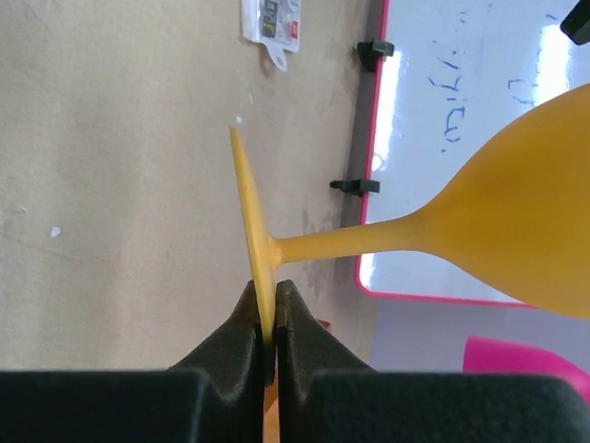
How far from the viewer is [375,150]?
1.706 feet

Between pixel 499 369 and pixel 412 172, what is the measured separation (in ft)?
0.754

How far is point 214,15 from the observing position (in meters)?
0.300

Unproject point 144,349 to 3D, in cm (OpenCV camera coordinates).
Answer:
(-9.3, 7.9, 27.6)

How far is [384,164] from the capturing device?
0.522 metres

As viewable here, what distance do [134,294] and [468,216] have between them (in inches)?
7.88

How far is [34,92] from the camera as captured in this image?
0.647ft

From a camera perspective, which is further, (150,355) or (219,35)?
(219,35)

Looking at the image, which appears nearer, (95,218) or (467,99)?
(95,218)

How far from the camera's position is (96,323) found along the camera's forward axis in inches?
9.49

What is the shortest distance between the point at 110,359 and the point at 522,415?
0.259 metres

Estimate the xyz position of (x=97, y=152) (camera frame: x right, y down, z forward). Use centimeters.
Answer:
(-10.1, -3.5, 23.0)

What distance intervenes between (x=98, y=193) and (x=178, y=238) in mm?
70

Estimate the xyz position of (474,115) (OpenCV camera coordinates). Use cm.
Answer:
(20.9, -12.3, 54.7)

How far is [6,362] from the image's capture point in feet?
0.648

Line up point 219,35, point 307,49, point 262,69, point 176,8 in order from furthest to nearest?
1. point 307,49
2. point 262,69
3. point 219,35
4. point 176,8

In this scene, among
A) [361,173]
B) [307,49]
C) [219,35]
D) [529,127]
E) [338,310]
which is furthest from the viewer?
[338,310]

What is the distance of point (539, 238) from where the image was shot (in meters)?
0.122

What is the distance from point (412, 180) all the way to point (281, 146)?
0.196m

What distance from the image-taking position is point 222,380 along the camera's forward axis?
0.231 feet

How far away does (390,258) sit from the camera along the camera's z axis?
0.526m

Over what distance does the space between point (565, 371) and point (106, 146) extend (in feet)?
1.312

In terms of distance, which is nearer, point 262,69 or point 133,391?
point 133,391
